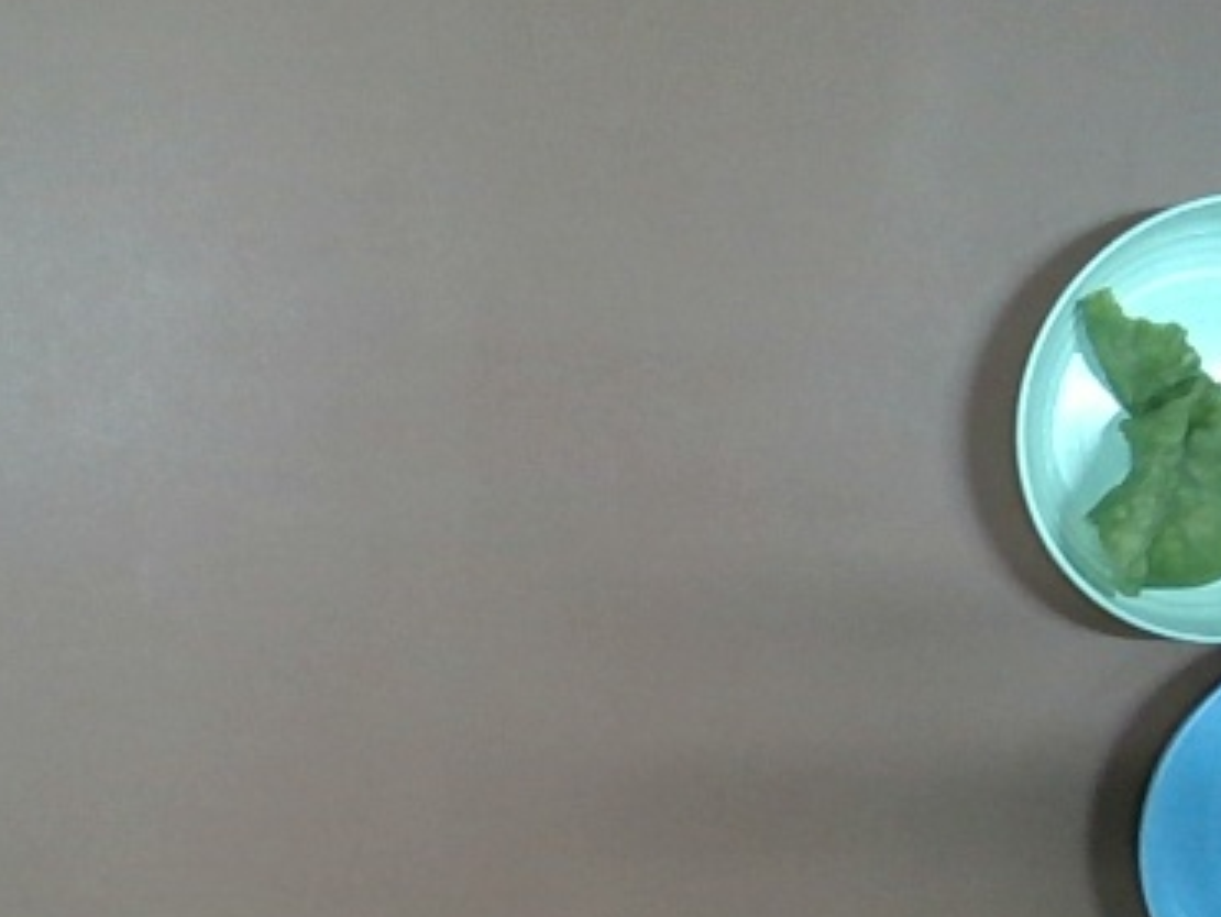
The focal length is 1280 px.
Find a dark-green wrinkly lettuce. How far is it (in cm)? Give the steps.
Location: (1173, 519)
Edges: (1171, 325), (1180, 586)
Size in pixels = √((1180 - 1171)² + (586 - 325)²) = 261 px
Physical size ≈ 11.7 cm
Distance from the camera = focal length × physical size / size in pixels = 1280 × 11.7 / 261 = 57.4 cm
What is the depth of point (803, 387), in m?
0.584
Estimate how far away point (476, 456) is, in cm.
58.6
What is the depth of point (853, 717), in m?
0.606
